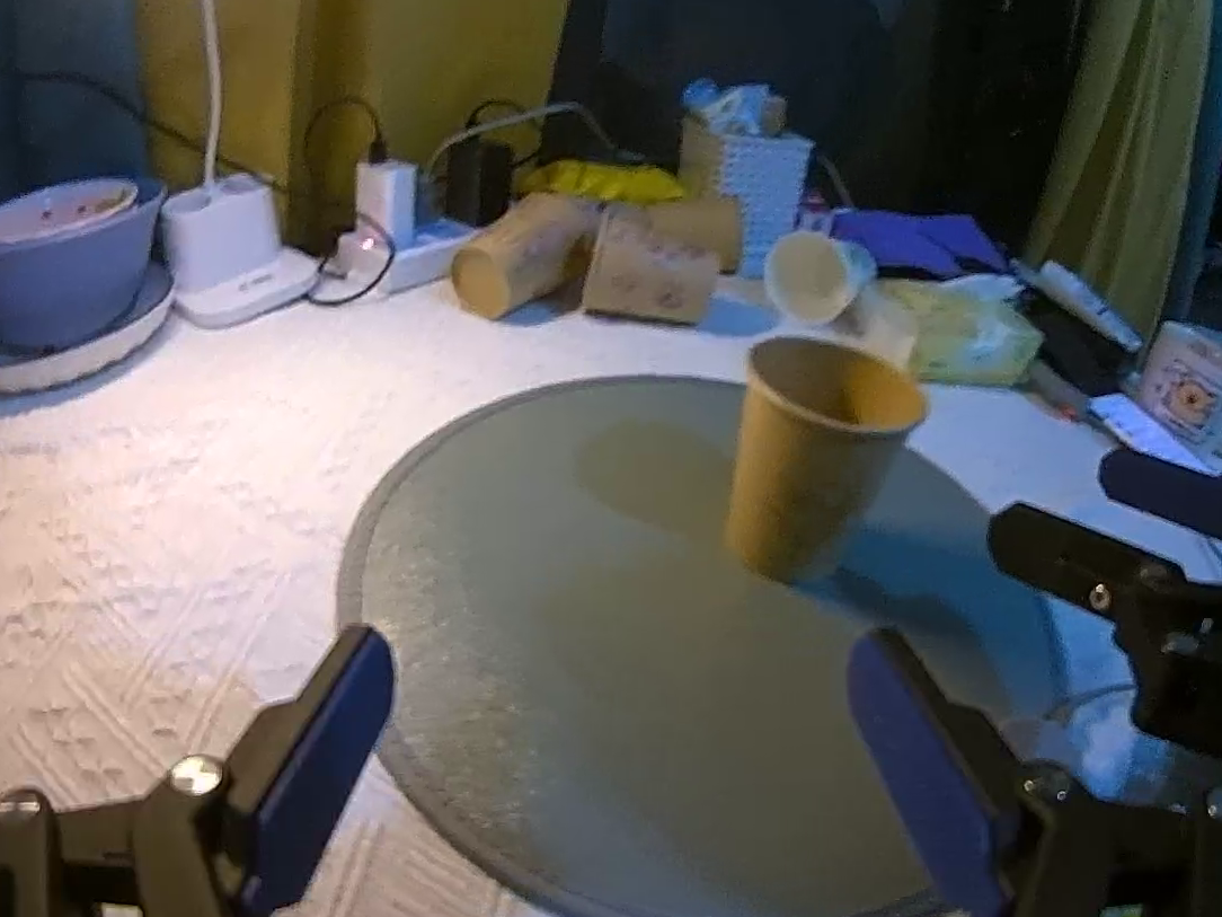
If x runs from the photo's left edge rightward, is the brown paper cup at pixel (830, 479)'s x minus the desk lamp's x negative? Answer: no
For a person facing the camera, which one is on their right, the desk lamp or the brown paper cup? Answer: the desk lamp
A robot must reject the incorrect claim about distance to the camera. Which does it reject: the brown paper cup is nearer or the desk lamp is nearer? Answer: the desk lamp is nearer
If the camera moved only as far as the desk lamp is away, would it still fall short of the brown paper cup? Answer: no
